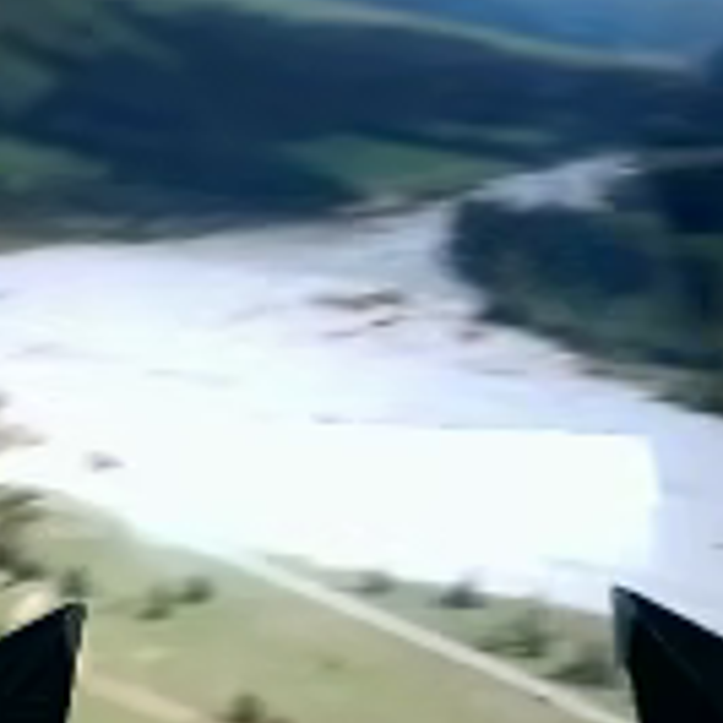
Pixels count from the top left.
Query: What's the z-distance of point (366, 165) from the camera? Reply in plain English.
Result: The distance from the camera to point (366, 165) is 533 mm.
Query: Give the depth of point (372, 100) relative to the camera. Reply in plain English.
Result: From the lens, point (372, 100) is about 548 mm away.
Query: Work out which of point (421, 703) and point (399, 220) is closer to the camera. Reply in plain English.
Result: Comparing point (421, 703) with point (399, 220), the nearer to the camera is point (421, 703).
